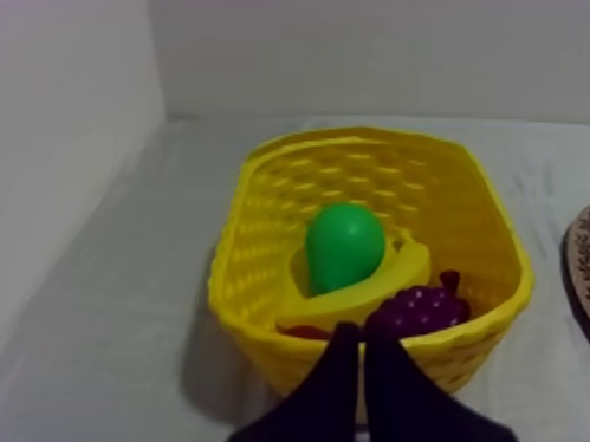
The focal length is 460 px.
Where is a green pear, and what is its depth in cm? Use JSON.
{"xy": [344, 247], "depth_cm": 34.5}
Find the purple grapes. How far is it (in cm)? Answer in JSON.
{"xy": [417, 311], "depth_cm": 29.0}
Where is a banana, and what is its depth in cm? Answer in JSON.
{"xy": [409, 267], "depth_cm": 35.0}
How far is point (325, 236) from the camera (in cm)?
34.7
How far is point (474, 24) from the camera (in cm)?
59.7
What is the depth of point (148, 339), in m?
0.35
